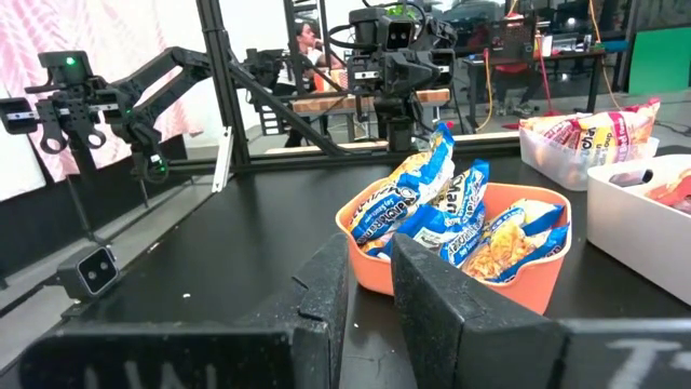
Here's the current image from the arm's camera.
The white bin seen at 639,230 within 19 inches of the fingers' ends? yes
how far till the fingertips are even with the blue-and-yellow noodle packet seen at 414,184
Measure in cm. 19.1 centimeters
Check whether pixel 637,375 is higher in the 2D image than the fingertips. no
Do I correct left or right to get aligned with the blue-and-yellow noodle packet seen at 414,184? right
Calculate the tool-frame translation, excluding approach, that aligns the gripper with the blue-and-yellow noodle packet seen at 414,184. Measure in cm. right: 5.0 centimeters, down: 4.4 centimeters
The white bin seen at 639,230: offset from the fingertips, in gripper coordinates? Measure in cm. right: 26.5 centimeters, down: 9.0 centimeters, forward: 19.5 centimeters
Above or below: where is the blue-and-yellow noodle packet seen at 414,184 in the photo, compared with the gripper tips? above
